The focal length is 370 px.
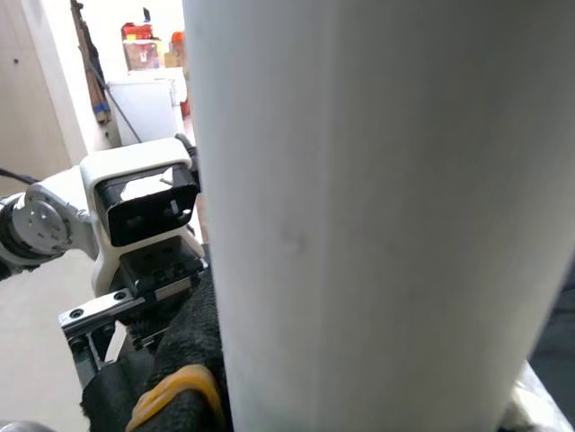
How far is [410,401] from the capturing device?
0.06 m

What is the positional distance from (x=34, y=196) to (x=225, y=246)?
0.789 feet

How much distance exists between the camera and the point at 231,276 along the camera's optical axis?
62 millimetres

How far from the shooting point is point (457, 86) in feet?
0.14

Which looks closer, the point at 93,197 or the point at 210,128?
the point at 210,128

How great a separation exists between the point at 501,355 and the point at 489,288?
0.051ft

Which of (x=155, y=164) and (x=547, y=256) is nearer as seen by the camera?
(x=547, y=256)

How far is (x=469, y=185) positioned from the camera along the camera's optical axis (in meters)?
0.05

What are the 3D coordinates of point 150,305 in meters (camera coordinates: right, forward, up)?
(-0.067, 0.178, -0.047)

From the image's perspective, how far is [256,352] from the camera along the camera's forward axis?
2.52 inches

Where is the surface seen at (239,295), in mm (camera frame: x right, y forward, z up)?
(-8, 63, -15)

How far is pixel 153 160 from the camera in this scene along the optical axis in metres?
0.16

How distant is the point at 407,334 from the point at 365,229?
19 millimetres

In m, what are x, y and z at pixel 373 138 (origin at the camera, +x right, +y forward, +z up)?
(0.011, 0.046, 0.009)

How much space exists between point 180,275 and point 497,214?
0.15m

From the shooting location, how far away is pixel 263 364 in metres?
0.06

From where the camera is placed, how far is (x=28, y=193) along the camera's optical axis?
0.25 metres

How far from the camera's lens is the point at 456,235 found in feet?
0.16
